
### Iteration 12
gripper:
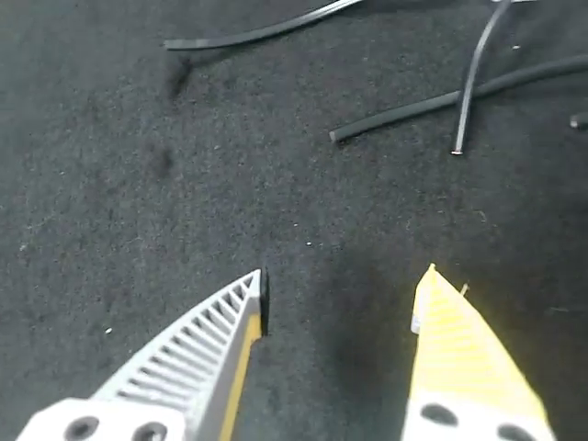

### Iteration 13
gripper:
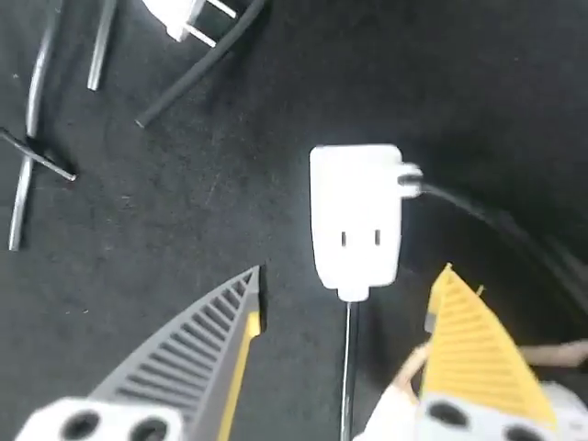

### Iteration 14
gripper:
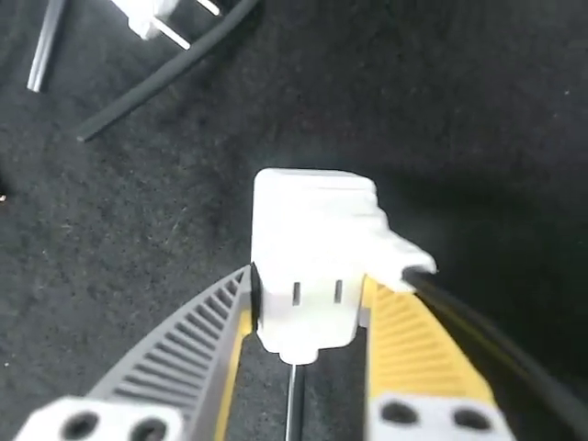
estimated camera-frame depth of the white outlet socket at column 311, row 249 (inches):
4.2
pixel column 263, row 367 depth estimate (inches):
5.7
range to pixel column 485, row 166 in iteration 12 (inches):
6.0
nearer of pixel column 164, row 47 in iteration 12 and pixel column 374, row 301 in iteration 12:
pixel column 374, row 301 in iteration 12
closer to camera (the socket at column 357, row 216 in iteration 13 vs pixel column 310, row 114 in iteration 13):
socket at column 357, row 216 in iteration 13
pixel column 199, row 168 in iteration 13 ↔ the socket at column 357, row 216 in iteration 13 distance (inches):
2.9
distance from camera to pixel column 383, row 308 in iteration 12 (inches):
5.9
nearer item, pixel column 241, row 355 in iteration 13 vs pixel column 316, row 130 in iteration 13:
pixel column 241, row 355 in iteration 13
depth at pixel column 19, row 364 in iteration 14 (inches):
6.4
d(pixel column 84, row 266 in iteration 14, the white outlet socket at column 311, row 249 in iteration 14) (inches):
3.5
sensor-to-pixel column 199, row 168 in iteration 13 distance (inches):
6.9
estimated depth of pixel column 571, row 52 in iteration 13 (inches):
5.7
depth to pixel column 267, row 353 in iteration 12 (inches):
6.1
